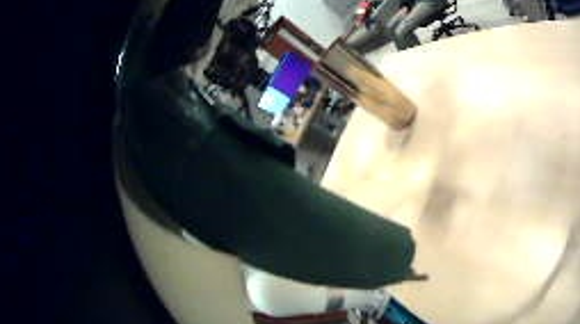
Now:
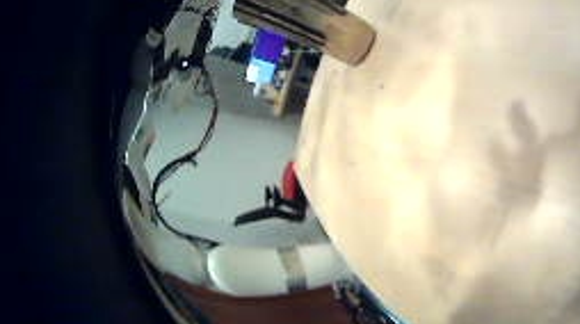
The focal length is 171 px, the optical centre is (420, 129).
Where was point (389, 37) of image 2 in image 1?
[427, 113]
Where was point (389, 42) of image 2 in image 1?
[427, 117]
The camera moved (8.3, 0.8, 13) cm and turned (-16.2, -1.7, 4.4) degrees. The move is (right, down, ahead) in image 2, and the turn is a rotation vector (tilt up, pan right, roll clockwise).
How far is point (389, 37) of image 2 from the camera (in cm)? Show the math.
Match in image 1: (427, 113)
Lens distortion: too large to triangulate
Depth by eye ≈ 26.9 cm
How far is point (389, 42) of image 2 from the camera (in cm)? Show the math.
Match in image 1: (427, 117)
Lens distortion: too large to triangulate
Depth by eye ≈ 26.5 cm
